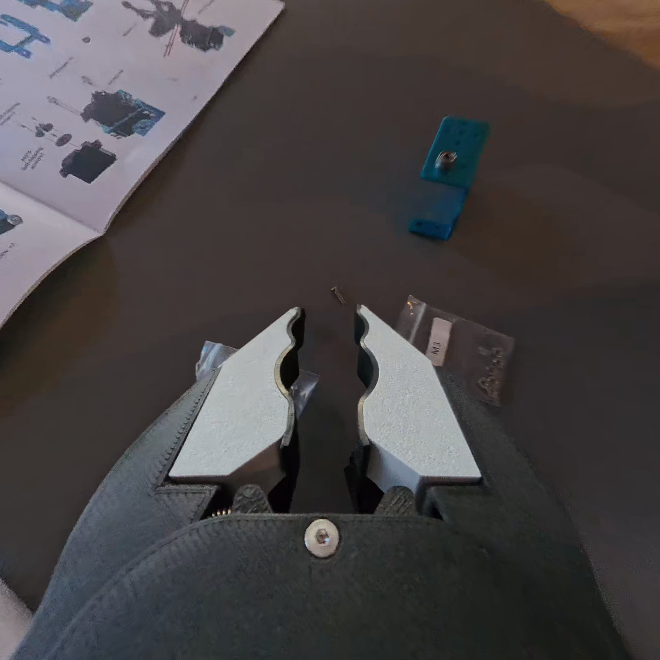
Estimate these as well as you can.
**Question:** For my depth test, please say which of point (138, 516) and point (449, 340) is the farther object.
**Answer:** Point (449, 340)

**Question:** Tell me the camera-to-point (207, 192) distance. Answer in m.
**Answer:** ~0.174 m

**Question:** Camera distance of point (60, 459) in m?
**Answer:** ~0.136 m

